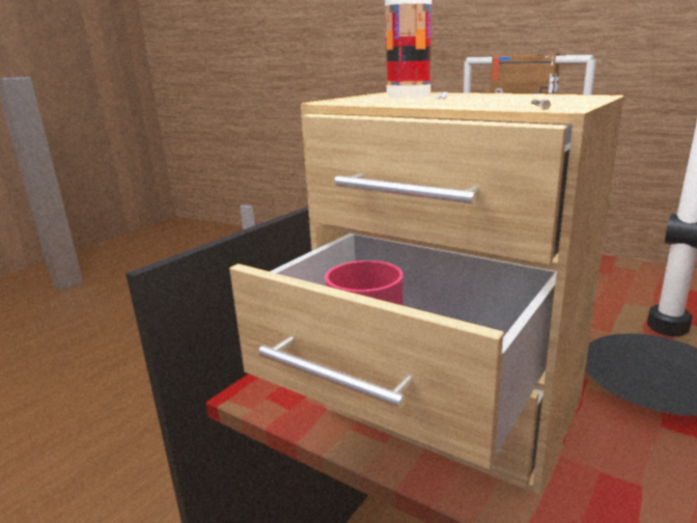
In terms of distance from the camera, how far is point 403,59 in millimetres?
617

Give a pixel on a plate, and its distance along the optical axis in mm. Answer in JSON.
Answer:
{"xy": [663, 375], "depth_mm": 769}

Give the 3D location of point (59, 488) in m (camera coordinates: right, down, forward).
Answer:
(-0.874, 0.688, 1.633)

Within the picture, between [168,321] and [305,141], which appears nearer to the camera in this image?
[305,141]

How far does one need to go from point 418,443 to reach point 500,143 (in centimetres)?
39.0

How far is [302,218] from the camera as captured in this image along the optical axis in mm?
1047

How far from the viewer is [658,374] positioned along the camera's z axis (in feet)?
2.534

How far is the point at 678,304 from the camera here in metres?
0.865

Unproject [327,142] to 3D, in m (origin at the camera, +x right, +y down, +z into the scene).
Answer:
(-0.023, -0.134, 0.581)

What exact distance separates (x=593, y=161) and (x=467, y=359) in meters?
0.249

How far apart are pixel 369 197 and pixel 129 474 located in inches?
58.88

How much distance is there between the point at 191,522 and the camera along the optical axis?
0.950 meters

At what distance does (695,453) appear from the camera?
2.035 feet

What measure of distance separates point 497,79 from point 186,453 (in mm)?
947

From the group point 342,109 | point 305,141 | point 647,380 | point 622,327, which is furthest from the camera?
point 622,327

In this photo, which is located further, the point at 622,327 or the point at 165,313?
the point at 622,327

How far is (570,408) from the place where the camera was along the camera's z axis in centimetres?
66.5

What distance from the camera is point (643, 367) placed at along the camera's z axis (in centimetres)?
79.0
